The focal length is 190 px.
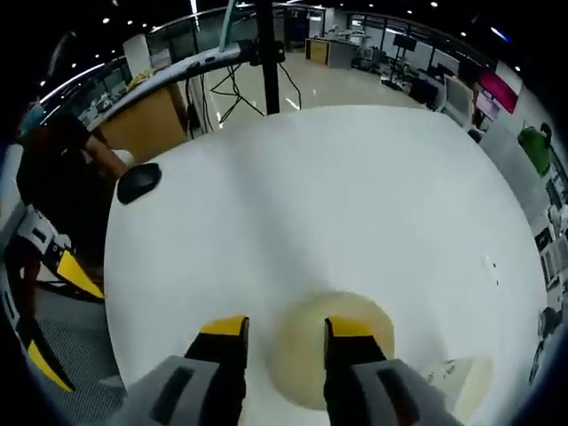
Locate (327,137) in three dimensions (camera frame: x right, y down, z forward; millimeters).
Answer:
(77, -160, 300)

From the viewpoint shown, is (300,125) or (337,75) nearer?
(300,125)

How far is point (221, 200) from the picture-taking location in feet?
0.76

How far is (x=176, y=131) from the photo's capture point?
1.26m

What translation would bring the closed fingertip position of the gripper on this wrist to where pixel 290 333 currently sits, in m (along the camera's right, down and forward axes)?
(-0.006, 0.046, 0.029)

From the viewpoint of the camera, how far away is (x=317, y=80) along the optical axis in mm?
2246

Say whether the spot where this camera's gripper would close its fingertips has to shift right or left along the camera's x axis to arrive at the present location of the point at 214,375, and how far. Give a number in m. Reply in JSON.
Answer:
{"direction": "left", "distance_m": 0.037}

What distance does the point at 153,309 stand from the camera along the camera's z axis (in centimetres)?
16.0

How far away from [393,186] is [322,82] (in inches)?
116.50

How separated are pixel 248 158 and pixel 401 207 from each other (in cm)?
23.9

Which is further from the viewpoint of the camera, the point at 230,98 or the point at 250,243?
the point at 230,98

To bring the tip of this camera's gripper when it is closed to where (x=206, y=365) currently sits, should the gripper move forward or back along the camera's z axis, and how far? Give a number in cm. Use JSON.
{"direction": "back", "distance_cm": 7.6}

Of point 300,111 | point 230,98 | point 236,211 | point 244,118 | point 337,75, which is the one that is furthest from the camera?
point 337,75

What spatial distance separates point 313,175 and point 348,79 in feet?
11.54

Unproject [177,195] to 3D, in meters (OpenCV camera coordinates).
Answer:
(-0.159, -0.045, 0.238)

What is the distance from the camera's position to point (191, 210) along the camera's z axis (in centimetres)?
22.4

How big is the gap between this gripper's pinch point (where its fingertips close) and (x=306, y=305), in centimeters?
4.9

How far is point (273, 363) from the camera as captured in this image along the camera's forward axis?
0.14m

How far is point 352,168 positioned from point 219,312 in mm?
263

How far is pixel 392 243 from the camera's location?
201mm

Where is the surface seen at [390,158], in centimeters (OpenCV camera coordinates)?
(18.8, -12.2, 27.9)

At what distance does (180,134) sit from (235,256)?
64.83 inches

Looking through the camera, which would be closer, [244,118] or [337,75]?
[244,118]

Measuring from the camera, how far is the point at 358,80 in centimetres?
243.8

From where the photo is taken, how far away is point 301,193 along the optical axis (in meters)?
0.23

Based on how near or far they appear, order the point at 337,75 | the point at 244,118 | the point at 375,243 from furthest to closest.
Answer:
the point at 337,75, the point at 244,118, the point at 375,243

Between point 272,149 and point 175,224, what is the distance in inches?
7.31
